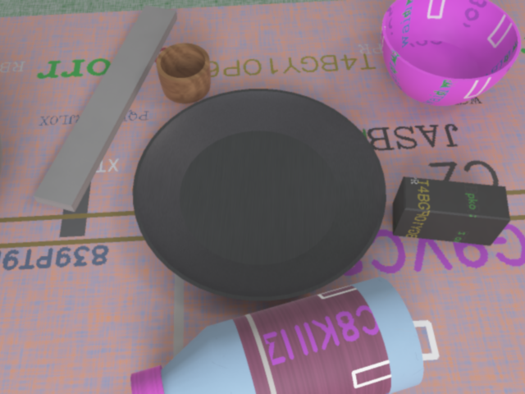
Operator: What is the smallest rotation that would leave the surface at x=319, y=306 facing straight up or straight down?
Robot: 34°.
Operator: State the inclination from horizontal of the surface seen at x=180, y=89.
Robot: 89°.
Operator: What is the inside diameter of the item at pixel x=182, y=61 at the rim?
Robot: 29 millimetres.
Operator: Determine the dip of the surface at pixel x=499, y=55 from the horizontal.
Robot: 70°.
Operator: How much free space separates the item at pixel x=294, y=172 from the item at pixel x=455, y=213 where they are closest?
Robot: 6 millimetres.
